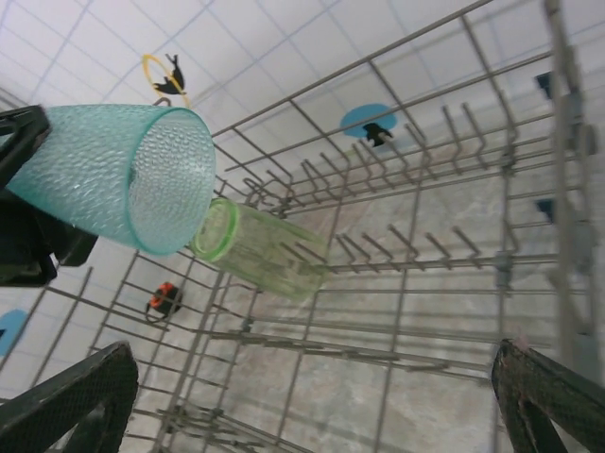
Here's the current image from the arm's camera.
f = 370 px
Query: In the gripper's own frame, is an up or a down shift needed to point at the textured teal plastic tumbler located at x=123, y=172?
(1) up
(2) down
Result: (1) up
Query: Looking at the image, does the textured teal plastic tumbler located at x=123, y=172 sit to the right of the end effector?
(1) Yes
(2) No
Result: (2) No
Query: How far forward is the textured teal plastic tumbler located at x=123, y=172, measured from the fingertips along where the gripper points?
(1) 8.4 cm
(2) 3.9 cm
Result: (1) 8.4 cm
